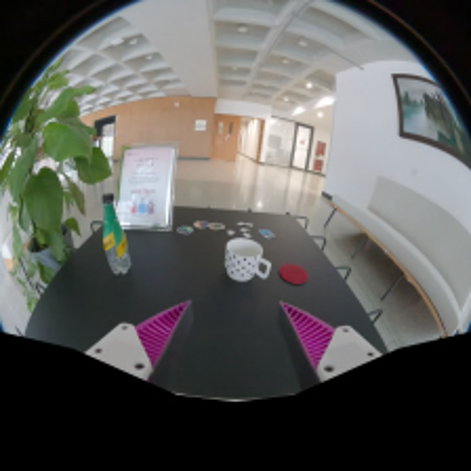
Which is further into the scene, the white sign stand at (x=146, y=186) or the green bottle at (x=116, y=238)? Looks like the white sign stand.
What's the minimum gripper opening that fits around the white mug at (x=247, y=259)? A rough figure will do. I'd put it at 98 mm.
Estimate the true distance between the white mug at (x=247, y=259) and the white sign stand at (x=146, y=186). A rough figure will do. ~472 mm
